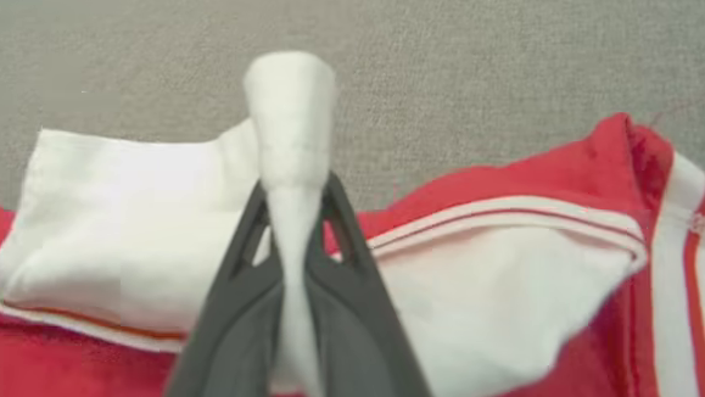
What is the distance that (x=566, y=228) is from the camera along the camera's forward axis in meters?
0.14

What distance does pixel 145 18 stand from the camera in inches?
14.28

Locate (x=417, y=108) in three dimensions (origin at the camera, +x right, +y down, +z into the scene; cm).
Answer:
(2.7, -3.6, 24.5)

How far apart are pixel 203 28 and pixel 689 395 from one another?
0.914 ft

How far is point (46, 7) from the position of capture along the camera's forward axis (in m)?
0.42

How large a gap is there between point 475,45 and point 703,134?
9.3 centimetres

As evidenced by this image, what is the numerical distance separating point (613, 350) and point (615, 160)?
0.160ft

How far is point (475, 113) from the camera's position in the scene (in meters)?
0.24

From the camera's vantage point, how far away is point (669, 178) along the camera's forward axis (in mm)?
178

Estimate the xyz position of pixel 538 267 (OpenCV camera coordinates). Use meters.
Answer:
(0.039, 0.014, 0.134)

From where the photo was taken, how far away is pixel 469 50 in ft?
0.86

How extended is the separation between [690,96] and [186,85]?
214 millimetres

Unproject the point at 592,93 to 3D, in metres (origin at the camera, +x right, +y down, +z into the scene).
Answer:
(0.089, -0.039, 0.232)

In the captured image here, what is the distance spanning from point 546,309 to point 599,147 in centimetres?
5.5

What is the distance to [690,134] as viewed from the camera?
0.693ft

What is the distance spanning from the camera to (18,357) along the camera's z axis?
0.21 meters

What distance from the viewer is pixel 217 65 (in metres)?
0.30
